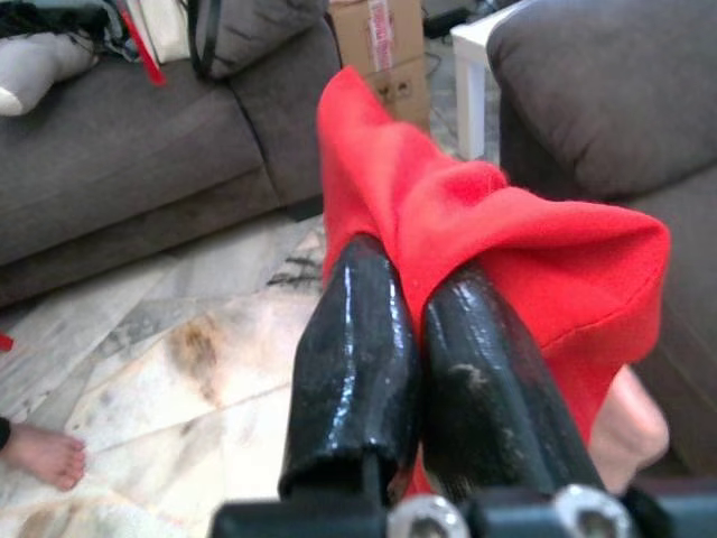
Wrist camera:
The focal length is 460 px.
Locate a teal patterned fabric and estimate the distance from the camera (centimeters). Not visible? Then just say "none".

none

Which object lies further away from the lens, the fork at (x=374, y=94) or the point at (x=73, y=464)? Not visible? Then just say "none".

none

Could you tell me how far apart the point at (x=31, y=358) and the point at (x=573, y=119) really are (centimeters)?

117.1 cm

